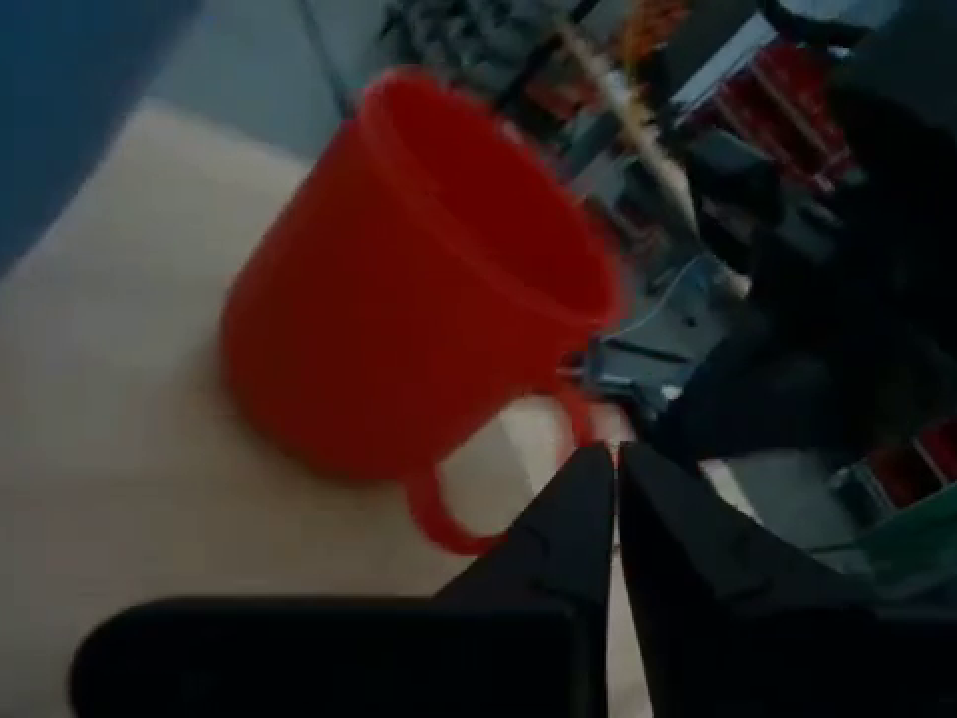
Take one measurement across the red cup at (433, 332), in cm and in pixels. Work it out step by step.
Real size ≈ 11.1 cm
Edge pixels: (335, 474), (545, 170)
Size in the image = √((545 − 335)² + (474 − 170)²) = 369 px
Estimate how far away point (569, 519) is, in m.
0.076
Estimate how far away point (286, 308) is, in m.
0.158
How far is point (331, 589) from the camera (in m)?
0.167
